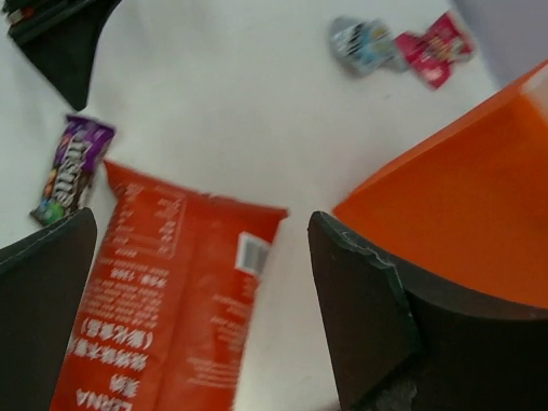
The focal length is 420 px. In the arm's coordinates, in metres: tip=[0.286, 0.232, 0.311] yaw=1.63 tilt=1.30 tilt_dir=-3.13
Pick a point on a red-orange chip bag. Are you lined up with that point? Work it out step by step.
Red-orange chip bag: pixel (152, 361)
Going straight down, the gripper lands at: (163, 293)
Gap right in the image ≈ -0.006 m
Gap up in the image ≈ -0.049 m
Image right, in the arm's axes = (cos(yaw), sin(yaw)) = (cos(1.63), sin(1.63)) = (-0.059, 0.998)
Image up, in the arm's axes = (-sin(yaw), cos(yaw)) = (-0.998, -0.059)
Move = gap right × image right + gap up × image up = -0.006 × (-0.059, 0.998) + (-0.049) × (-0.998, -0.059) = (0.049, -0.003) m
New position = tip + move = (0.286, 0.232) + (0.049, -0.003) = (0.335, 0.229) m
Length of the move = √(0.049² + (-0.003)²) = 0.049 m
Lined up (within 0.02 m)? 0.049 ≥ 0.02, so no
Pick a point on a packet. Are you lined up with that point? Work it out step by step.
Packet: pixel (85, 138)
Going straight down, the gripper lands at: (163, 293)
Gap right in the image ≈ -0.084 m
Gap up in the image ≈ 0.156 m
Image right, in the arm's axes = (cos(yaw), sin(yaw)) = (cos(1.63), sin(1.63)) = (-0.059, 0.998)
Image up, in the arm's axes = (-sin(yaw), cos(yaw)) = (-0.998, -0.059)
Move = gap right × image right + gap up × image up = -0.084 × (-0.059, 0.998) + 0.156 × (-0.998, -0.059) = (-0.151, -0.093) m
New position = tip + move = (0.286, 0.232) + (-0.151, -0.093) = (0.135, 0.139) m
Length of the move = √((-0.151)² + (-0.093)²) = 0.177 m
Lined up (within 0.02 m)? 0.177 ≥ 0.02, so no
